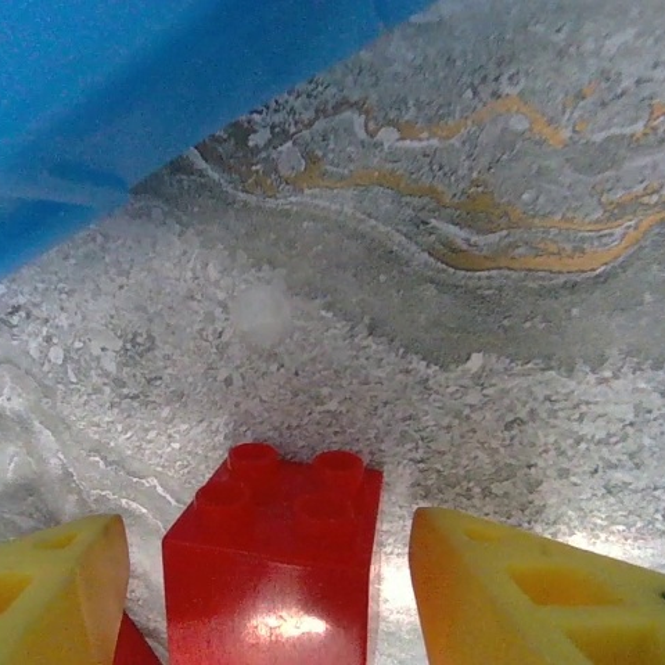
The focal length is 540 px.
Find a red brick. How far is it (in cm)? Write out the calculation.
Pixel: (276, 583)
Opposite edges: (162, 554), (371, 554)
Span in pixels = 371 − 162 = 209 px
Physical span ≈ 3.2 cm
Depth = focal length × physical span / span in pixels = 540 × 3.2 / 209 = 8.3 cm
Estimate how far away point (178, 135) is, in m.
0.069
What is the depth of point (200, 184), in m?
0.101
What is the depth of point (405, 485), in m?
0.103
